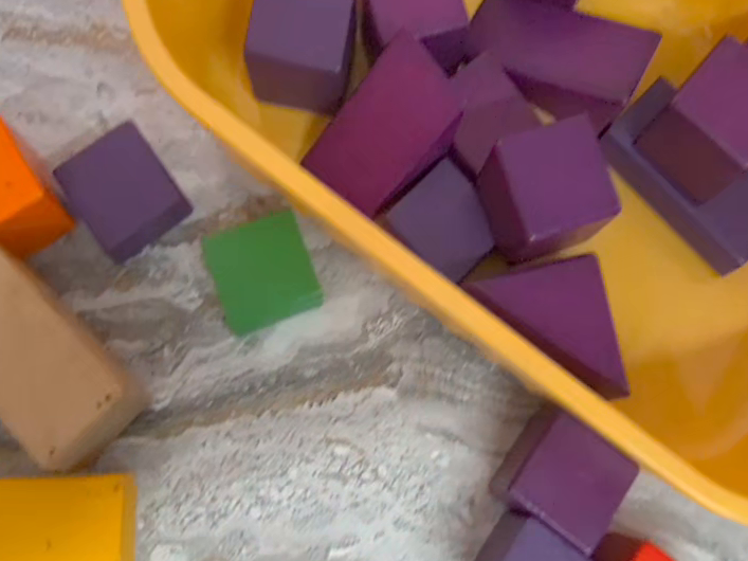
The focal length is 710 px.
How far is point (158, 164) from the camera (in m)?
0.23
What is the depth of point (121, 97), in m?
0.24
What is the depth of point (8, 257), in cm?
20.6
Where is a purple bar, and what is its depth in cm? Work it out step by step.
Location: (383, 141)
Opposite edges: (352, 97), (434, 163)
Span in the image = sqrt((434 - 352)^2 + (163 - 97)^2) = 105 px
Actual span: about 3.2 cm
Distance = focal length * actual span / span in the image = 710 * 3.2 / 105 = 21.6 cm
